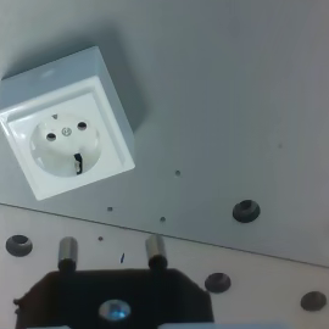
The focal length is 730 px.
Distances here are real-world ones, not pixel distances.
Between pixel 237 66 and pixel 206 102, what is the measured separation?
0.095 ft

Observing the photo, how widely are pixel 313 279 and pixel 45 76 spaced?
242mm

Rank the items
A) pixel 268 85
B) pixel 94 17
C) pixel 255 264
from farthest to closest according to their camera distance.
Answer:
pixel 255 264
pixel 268 85
pixel 94 17

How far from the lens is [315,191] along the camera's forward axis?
19.16 inches

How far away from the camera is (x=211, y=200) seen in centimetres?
48.3

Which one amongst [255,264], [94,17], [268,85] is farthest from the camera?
[255,264]

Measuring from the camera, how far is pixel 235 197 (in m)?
0.484

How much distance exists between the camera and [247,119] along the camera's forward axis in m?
0.457

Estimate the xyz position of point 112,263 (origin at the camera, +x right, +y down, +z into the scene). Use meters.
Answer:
(-0.036, 0.069, 0.501)

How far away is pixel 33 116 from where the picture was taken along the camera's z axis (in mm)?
393

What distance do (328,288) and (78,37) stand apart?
0.253 meters

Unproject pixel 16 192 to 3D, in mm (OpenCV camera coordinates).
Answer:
(-97, 19, 468)

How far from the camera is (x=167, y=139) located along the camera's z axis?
1.504 ft

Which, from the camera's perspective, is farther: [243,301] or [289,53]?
[243,301]

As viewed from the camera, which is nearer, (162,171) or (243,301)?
(162,171)

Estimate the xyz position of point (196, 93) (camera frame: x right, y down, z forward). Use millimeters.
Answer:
(20, -44, 445)

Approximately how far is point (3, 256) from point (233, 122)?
7.15 inches

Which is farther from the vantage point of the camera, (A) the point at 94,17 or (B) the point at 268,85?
(B) the point at 268,85

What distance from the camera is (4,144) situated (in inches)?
17.77

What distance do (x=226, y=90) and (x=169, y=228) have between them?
0.105 meters

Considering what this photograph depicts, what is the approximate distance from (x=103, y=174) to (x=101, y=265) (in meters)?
0.109

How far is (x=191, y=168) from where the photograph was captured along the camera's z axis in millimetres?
470

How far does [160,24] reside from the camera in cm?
42.2
